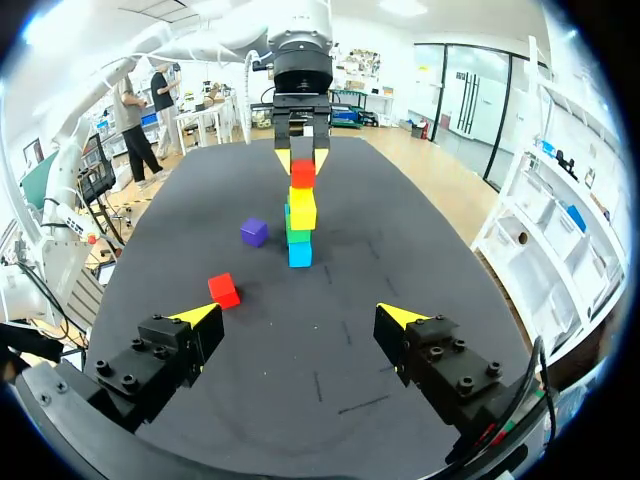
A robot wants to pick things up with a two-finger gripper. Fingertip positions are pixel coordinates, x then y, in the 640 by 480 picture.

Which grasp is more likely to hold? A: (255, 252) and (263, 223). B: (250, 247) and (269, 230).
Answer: A

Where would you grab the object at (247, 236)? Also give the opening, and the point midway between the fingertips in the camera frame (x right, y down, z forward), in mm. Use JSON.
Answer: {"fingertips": [[236, 233], [267, 248]], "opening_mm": 64, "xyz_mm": [-87, 12, 325]}

